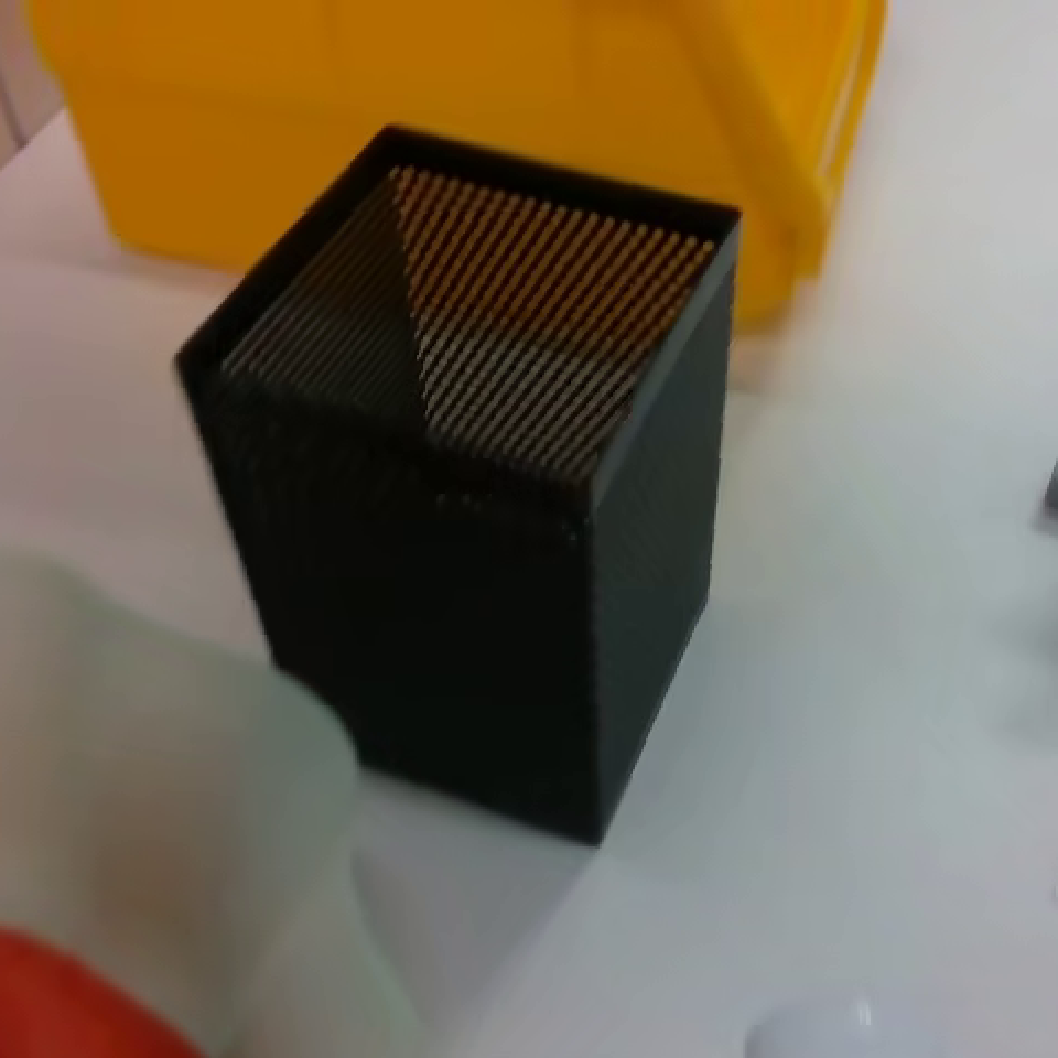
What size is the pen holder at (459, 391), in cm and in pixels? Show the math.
True span ≈ 12.7 cm
Edge pixels: (374, 765), (517, 162)
Span in pixels = sqrt((517 - 374)^2 + (765 - 162)^2) = 620 px
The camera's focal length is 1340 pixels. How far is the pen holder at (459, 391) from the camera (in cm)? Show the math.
Distance = focal length * true span / span in pixels = 1340 * 12.7 / 620 = 27.4 cm
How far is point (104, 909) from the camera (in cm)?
25.8
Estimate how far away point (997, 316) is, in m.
0.391
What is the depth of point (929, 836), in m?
0.280
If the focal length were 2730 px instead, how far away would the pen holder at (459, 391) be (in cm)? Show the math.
Distance = focal length * true span / span in pixels = 2730 * 12.7 / 620 = 55.9 cm
